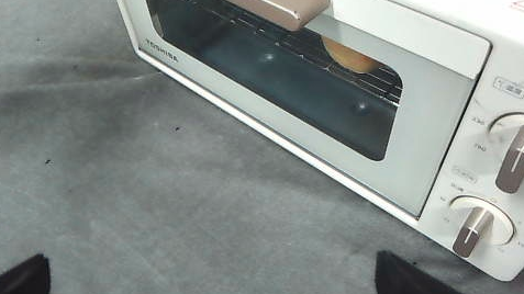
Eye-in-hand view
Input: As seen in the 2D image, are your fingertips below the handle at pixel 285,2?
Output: yes
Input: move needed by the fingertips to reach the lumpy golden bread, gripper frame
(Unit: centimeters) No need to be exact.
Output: right 9 / up 1 / forward 19
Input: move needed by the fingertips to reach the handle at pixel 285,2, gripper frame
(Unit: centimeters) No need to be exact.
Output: right 4 / up 5 / forward 16
